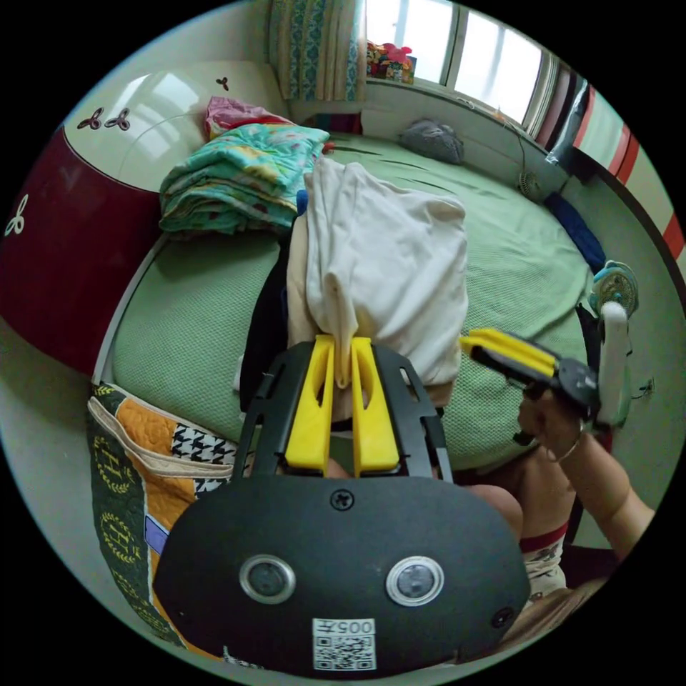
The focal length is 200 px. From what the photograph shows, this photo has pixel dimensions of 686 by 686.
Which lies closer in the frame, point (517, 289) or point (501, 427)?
point (501, 427)

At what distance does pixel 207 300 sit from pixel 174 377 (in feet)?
0.64

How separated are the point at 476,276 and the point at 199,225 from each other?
819 mm

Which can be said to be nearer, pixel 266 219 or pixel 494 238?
pixel 266 219

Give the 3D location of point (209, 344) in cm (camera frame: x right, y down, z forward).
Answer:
(-29.5, -0.9, 36.6)

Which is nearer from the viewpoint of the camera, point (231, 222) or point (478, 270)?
point (231, 222)

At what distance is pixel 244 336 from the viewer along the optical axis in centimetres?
38.4

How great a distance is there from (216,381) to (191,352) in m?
0.10

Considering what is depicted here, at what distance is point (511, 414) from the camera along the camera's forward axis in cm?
40.7

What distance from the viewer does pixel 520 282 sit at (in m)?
0.56

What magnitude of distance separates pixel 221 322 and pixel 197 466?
306mm

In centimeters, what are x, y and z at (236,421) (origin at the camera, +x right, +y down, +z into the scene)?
(-21.2, 13.7, 33.1)

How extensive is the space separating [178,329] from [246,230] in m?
0.35

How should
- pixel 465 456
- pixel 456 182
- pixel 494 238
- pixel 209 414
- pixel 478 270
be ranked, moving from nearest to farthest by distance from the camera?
pixel 209 414 → pixel 465 456 → pixel 478 270 → pixel 494 238 → pixel 456 182

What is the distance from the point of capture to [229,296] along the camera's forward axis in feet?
1.35

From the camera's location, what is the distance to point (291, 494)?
0.05 metres

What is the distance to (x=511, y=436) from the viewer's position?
15.47 inches

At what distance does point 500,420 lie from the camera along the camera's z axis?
1.324ft

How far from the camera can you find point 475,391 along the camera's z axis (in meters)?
0.42

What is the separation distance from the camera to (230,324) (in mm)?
389

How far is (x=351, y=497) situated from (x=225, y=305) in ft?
1.56

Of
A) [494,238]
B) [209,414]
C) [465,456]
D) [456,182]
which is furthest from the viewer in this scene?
[456,182]

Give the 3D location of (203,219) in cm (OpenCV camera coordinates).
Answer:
(-38.6, -34.7, 38.3)
